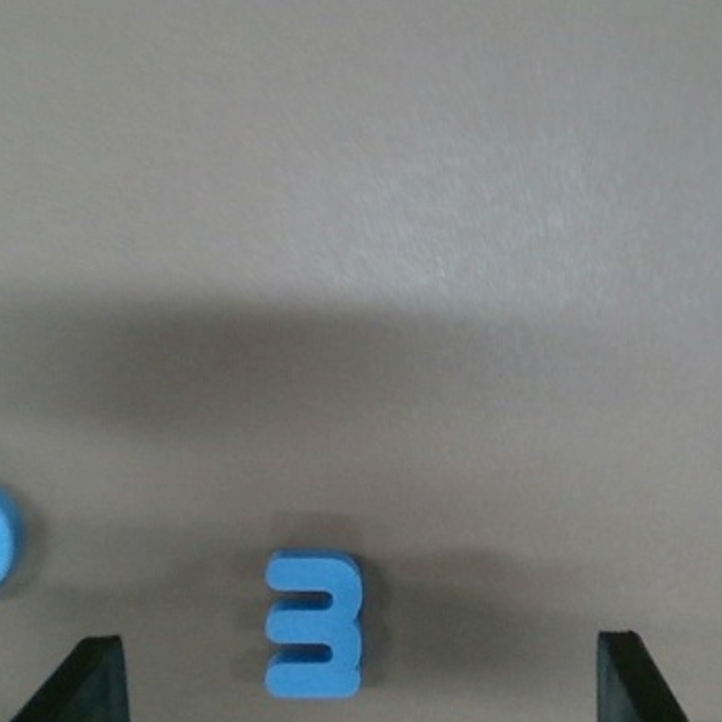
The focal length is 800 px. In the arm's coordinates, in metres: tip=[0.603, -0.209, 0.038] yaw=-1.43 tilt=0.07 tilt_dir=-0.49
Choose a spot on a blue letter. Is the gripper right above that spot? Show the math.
Blue letter: pixel (317, 667)
Going straight down, the gripper lands at: (365, 588)
Offset right in the image ≈ -0.012 m
Offset up in the image ≈ -0.020 m
Image right, in the arm's axes = (cos(yaw), sin(yaw)) = (cos(-1.43), sin(-1.43)) = (0.140, -0.990)
Image up, in the arm's axes = (-sin(yaw), cos(yaw)) = (0.990, 0.140)
Move = offset right × image right + offset up × image up = -0.012 × (0.140, -0.990) + (-0.020) × (0.990, 0.140) = (-0.021, 0.009) m
New position = tip + move = (0.603, -0.209) + (-0.021, 0.009) = (0.582, -0.200) m
Length of the move = √((-0.021)² + 0.009²) = 0.023 m
Lined up (within 0.02 m)? 0.023 ≥ 0.02, so no
